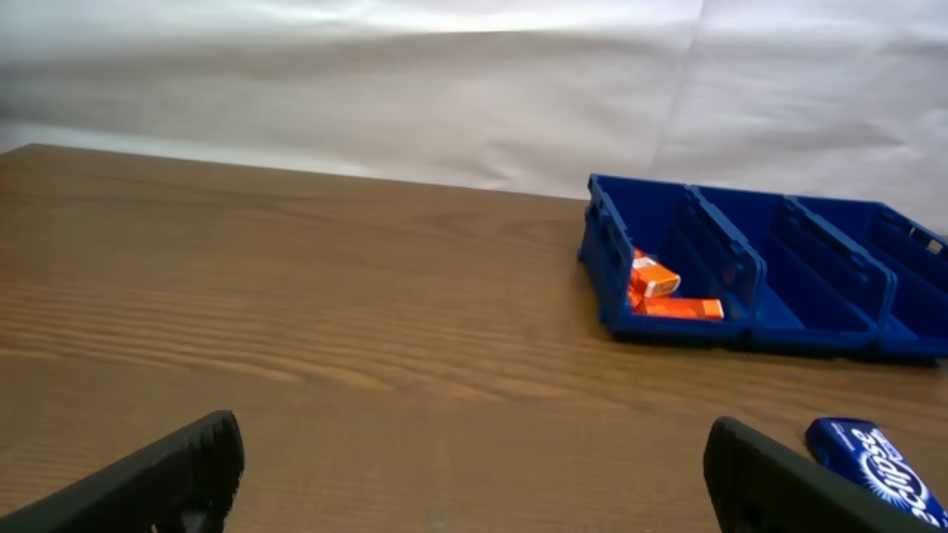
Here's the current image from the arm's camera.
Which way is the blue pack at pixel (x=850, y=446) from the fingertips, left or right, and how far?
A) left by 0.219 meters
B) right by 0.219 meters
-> B
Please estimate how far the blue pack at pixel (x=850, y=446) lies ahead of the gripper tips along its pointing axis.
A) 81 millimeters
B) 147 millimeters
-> B
